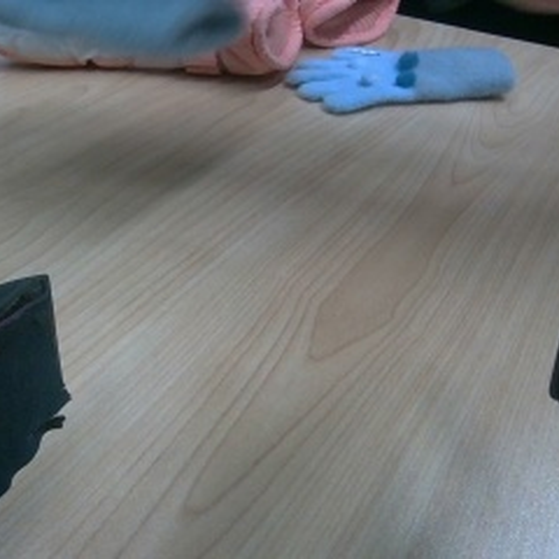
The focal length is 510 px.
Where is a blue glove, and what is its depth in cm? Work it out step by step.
Position in the image: (355, 80)
Edges: (297, 86), (508, 63)
Size in pixels = sqrt((508 - 297)**2 + (86 - 63)**2) = 212 px
Real size ~ 13.0 cm
Depth = focal length * real size / size in pixels = 510 * 13.0 / 212 = 31.3 cm
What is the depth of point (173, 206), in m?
0.217
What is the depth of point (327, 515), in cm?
12.2
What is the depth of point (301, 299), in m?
0.177
